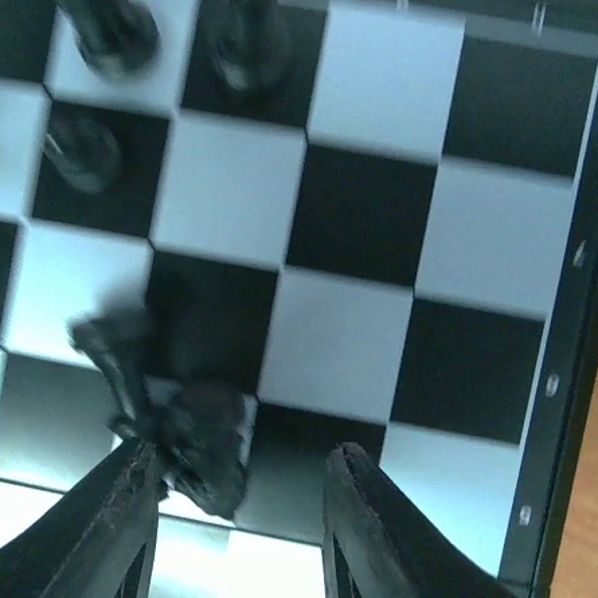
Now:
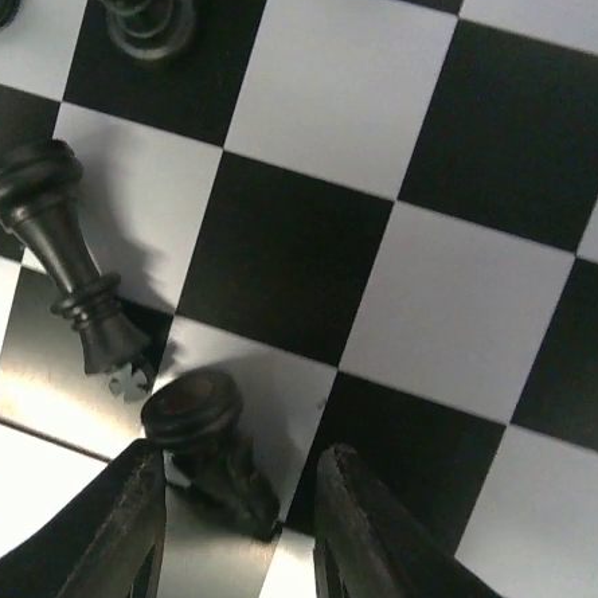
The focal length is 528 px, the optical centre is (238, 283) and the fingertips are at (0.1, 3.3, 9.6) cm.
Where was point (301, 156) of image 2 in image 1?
[208, 240]
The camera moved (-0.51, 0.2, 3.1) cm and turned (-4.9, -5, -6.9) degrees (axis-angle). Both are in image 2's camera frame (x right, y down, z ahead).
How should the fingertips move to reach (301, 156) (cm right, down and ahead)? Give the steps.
In image 1: (208, 240)
Lens distortion: small
Without the rotation = (208, 240) rotated by (4.9, 5, 6.9) degrees = (262, 194)
Parallax in x = 262 - 301 = -39 px
Pixels from centre = 262 - 238 = 24 px
Depth = (focal length * move right - pixels from centre * move ahead) / parallax = (528 * (-0.51) - 24 * 3.1) / (-39) = (-269.28 - 74.4) / (-39) = -343.68 / (-39) = 8.8 cm
Right of the camera = (x - centre x) * depth / focal length = (301 - 238) * 8.8 / 528 = 1.1 cm
Down from the camera = (y - centre y) * depth / focal length = (156 - 283) * 8.8 / 528 = -2.1 cm
Offset = (right, down, depth) - fingertips = (1.1, -2.1, 8.8) - (0.1, 3.3, 9.6) = (1.0, -5.4, -0.8) cm
If I closed now, would that point be between the fingertips? no
